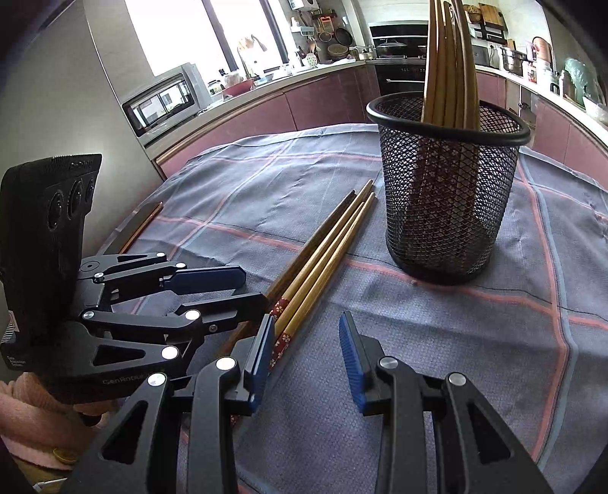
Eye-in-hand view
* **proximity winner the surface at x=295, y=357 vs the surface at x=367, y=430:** The surface at x=367, y=430.
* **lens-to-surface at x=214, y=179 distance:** 33.1 centimeters.
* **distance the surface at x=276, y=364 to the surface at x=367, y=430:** 6.4 centimeters.
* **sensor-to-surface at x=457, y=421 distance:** 4.5 centimeters.
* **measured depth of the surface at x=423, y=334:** 11.2 centimeters.
